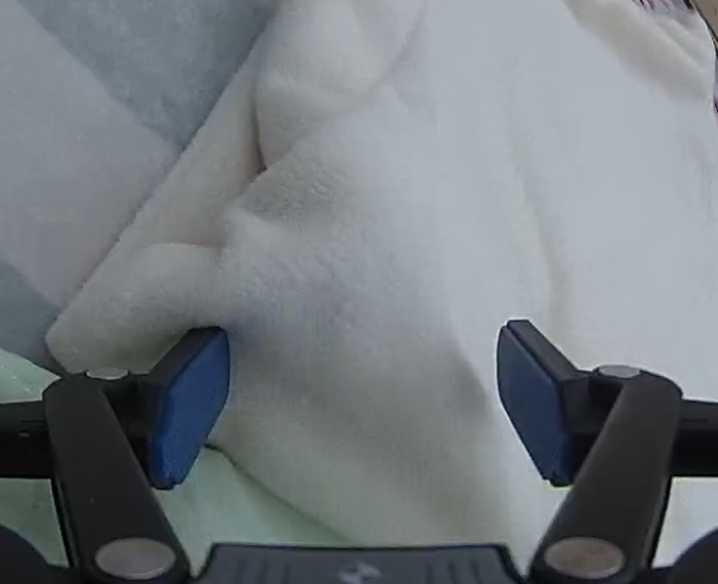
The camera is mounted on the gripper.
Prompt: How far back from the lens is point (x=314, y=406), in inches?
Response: approximately 6.0 in

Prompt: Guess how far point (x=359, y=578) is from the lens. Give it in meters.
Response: approximately 0.064 m

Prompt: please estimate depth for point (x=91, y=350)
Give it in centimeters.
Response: approximately 15.4 cm

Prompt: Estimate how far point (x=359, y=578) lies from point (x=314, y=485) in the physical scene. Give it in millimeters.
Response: approximately 90 mm

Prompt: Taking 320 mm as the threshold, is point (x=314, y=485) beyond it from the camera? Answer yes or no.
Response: no

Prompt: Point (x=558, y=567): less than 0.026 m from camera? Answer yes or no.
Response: no

